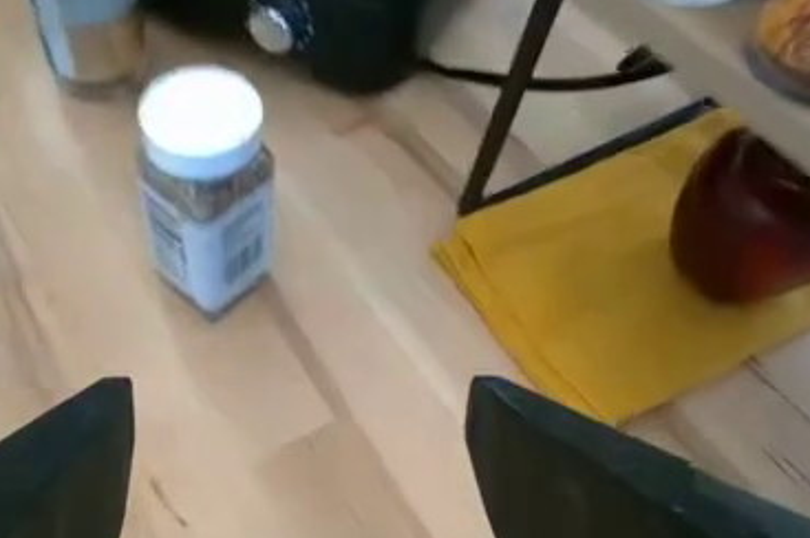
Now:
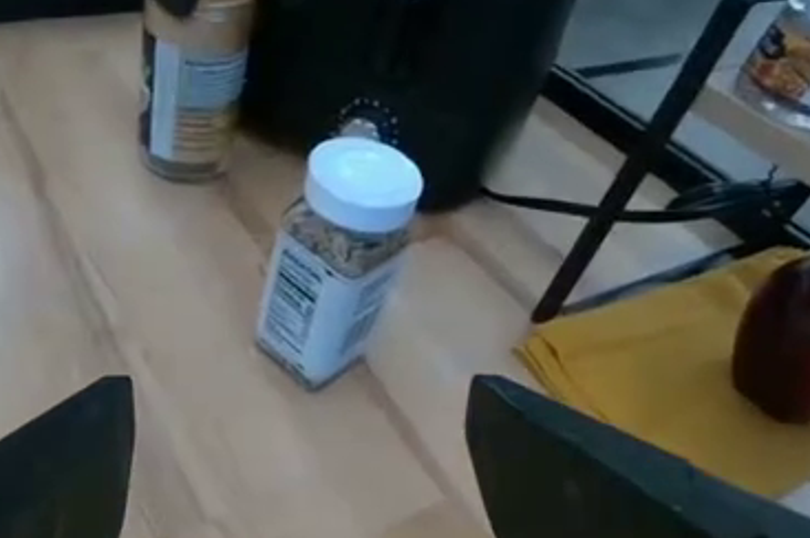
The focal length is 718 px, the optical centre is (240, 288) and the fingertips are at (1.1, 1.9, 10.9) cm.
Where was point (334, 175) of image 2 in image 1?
[163, 129]
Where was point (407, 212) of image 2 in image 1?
[254, 146]
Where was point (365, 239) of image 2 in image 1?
[210, 183]
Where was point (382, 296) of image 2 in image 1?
[261, 223]
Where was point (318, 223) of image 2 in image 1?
[161, 174]
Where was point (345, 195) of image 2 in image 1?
[177, 148]
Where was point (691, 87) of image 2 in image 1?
out of view
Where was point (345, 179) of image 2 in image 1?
[174, 133]
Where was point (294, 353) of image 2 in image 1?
[185, 286]
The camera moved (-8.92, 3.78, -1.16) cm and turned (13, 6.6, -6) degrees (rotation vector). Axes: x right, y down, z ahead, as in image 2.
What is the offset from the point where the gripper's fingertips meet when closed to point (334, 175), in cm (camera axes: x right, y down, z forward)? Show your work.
Match in image 1: (163, 129)
Lens distortion: small
Corrected for the turn = (163, 129) rotated by (-13, -6.6, 6) degrees = (89, 282)
Shift in x = 89 − 334 = -245 px
Pixels from centre = 89 − 240 = -151 px
Depth = (focal length × move right − pixels from centre × move ahead) / shift = (718 × (-8.92) − (-151) × (-1.16)) / (-245) = (-6404.56 − 175.16) / (-245) = -6579.72 / (-245) = 26.9 cm
Right of the camera = (x − centre x) × depth / focal length = (334 − 240) × 26.9 / 718 = 3.5 cm
Down from the camera = (y − centre y) × depth / focal length = (175 − 288) × 26.9 / 718 = -4.2 cm
From the fingertips = (right, down, depth) − fingertips = (3.5, -4.2, 26.9) − (1.1, 1.9, 10.9) = (2.4, -6.1, 16.0) cm
Between the fingers? no
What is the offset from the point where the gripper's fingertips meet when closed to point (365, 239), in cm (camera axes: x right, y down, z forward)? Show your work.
Match in image 1: (210, 183)
Lens distortion: small
Corrected for the turn = (210, 183) rotated by (-13, -6.6, 6) degrees = (129, 339)
Shift in x = 129 − 365 = -236 px
Pixels from centre = 129 − 240 = -111 px
Depth = (focal length × move right − pixels from centre × move ahead) / shift = (718 × (-8.92) − (-111) × (-1.16)) / (-236) = (-6404.56 − 128.76) / (-236) = -6533.32 / (-236) = 27.7 cm
Right of the camera = (x − centre x) × depth / focal length = (365 − 240) × 27.7 / 718 = 4.8 cm
Down from the camera = (y − centre y) × depth / focal length = (239 − 288) × 27.7 / 718 = -1.9 cm
From the fingertips = (right, down, depth) − fingertips = (4.8, -1.9, 27.7) − (1.1, 1.9, 10.9) = (3.7, -3.8, 16.8) cm
Between the fingers? no
